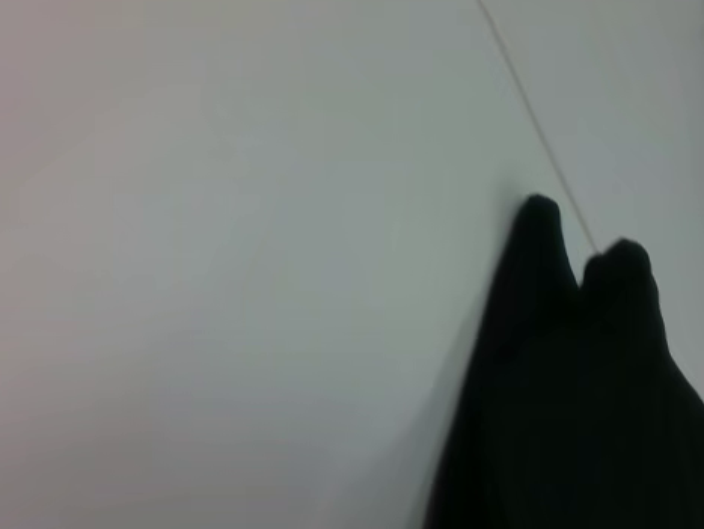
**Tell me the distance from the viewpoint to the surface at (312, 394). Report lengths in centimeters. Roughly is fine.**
~18 centimeters

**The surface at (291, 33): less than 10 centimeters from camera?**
no

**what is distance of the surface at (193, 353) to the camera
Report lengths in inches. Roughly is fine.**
~6 inches

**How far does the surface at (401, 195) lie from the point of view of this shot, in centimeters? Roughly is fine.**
~24 centimeters

